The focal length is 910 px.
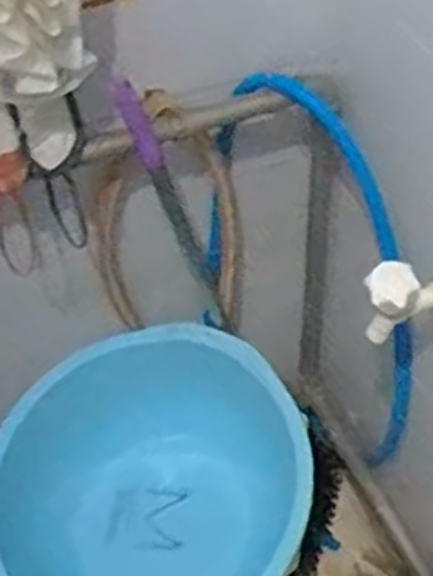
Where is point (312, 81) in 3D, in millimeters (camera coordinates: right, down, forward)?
(104, -226, 972)

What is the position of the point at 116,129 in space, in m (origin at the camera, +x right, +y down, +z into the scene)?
(-0.098, -0.157, 0.894)

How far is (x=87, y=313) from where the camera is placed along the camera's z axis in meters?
1.177

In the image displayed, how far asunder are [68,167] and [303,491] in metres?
0.431

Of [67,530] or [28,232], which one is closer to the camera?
[28,232]

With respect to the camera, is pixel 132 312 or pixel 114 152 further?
pixel 132 312

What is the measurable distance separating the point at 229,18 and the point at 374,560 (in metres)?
0.883

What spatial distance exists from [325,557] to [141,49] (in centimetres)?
85.0

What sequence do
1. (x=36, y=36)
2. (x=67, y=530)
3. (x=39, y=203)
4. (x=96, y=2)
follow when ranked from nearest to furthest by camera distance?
(x=36, y=36) → (x=96, y=2) → (x=39, y=203) → (x=67, y=530)

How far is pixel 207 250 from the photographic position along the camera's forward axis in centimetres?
114.6

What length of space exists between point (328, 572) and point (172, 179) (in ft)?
2.279

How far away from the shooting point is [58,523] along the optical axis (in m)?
1.150

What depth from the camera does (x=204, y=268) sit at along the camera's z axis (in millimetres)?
1167

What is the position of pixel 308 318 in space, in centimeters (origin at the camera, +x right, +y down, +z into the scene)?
(13.0, 4.1, 129.0)

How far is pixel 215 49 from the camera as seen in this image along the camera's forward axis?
966 millimetres

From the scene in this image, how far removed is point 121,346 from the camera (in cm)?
108.1

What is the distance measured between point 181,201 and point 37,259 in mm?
170

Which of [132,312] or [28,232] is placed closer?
[28,232]

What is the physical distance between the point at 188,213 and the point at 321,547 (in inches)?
24.08

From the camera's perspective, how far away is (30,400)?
3.530 feet

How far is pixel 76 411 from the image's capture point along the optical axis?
110.4 centimetres

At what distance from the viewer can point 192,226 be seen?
1.112m

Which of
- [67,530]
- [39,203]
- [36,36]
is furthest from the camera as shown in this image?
[67,530]
